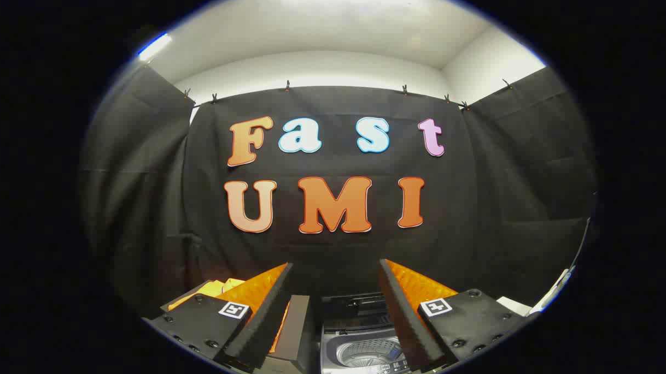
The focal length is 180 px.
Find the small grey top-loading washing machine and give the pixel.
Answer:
(360, 352)

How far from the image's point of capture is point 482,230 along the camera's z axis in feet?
2.891

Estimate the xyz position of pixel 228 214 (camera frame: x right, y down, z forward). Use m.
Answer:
(-0.584, 0.173, 0.850)

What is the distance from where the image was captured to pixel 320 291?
823 millimetres

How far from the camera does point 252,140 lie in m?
0.904

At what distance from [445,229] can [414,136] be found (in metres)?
0.706

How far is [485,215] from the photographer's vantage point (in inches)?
34.79

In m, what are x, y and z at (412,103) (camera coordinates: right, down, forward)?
(0.558, -0.685, 1.021)

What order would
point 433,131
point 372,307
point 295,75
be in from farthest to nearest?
1. point 295,75
2. point 433,131
3. point 372,307

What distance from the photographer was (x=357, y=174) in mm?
913

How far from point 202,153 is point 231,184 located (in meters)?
0.342

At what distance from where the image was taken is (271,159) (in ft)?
2.945

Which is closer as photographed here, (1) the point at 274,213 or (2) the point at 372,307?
(2) the point at 372,307

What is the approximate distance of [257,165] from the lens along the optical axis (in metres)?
0.887

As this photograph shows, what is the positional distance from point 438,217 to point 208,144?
60.07 inches

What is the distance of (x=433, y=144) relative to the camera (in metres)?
0.979

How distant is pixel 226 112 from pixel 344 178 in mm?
938

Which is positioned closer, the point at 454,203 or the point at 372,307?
the point at 372,307
